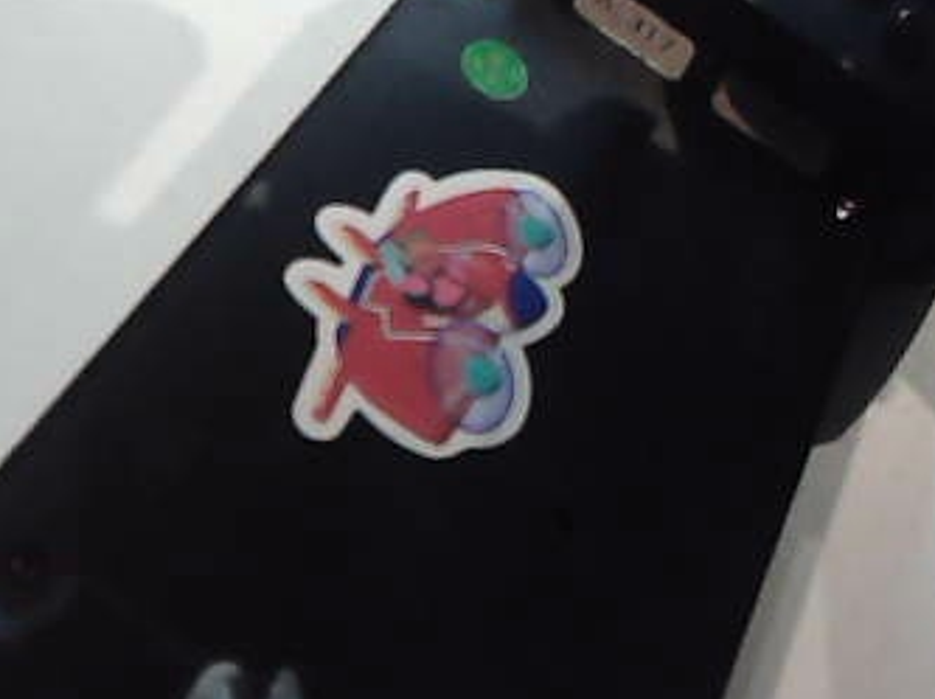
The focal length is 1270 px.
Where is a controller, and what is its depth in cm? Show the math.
Position in the image: (445, 442)
Edges: (195, 243), (721, 687)
Span in pixels = sqrt((721 - 195)**2 + (687 - 243)**2) = 688 px
True span ~ 7.8 cm
Depth = focal length * true span / span in pixels = 1270 * 7.8 / 688 = 14.4 cm
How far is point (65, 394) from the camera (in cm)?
13.6
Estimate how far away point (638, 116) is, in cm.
18.2
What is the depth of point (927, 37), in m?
0.195
